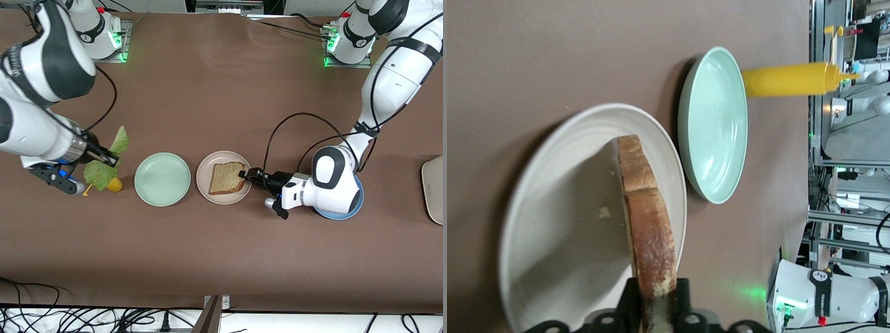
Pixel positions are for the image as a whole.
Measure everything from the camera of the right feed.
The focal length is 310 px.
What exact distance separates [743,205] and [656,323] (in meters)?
0.490

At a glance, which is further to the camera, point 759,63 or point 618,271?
point 759,63

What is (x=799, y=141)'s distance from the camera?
3.896 feet

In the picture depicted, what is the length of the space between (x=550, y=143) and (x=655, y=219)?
0.316 ft

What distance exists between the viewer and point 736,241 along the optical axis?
569mm

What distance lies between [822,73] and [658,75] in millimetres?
277

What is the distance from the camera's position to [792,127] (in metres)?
1.028

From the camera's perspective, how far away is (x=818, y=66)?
460 mm

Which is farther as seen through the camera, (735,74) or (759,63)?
(759,63)

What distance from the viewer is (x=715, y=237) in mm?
482

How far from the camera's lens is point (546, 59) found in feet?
0.692

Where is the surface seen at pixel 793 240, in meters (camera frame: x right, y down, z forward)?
(0.501, 0.294, 1.202)

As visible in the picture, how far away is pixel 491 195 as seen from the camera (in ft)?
0.595

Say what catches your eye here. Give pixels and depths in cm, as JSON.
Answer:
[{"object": "beige plate", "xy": [570, 247], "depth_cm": 22.2}, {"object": "brown toast slice", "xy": [650, 231], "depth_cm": 13.6}, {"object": "mint-green plate", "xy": [714, 127], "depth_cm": 44.0}]

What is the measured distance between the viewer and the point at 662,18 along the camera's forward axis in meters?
0.326

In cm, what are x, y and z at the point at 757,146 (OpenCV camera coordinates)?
(19.3, -4.4, 66.5)
